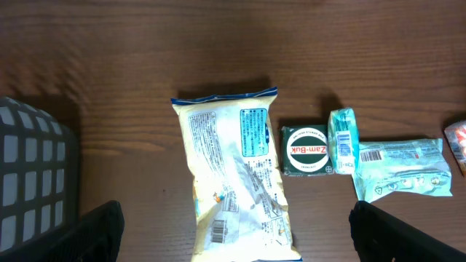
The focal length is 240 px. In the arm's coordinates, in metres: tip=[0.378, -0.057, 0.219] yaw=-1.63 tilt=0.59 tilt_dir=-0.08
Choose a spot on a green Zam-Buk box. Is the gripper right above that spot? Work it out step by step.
Green Zam-Buk box: at (304, 152)
Where the gripper would land: (231, 181)
Gap right in the image ≈ 0.092 m
Gap up in the image ≈ 0.036 m
Image right, in the arm's axes = (cos(yaw), sin(yaw)) = (cos(-1.63), sin(-1.63)) = (-0.059, -0.998)
Image up, in the arm's axes = (-sin(yaw), cos(yaw)) = (0.998, -0.059)
Move = gap right · image right + gap up · image up = 0.092 · (-0.059, -0.998) + 0.036 · (0.998, -0.059) = (0.030, -0.094) m
New position = tip + move = (0.378, -0.057) + (0.030, -0.094) = (0.408, -0.151) m
Distance to move = √(0.030² + (-0.094)²) = 0.099 m
Lined up (within 0.02 m)? 0.099 ≥ 0.02, so no
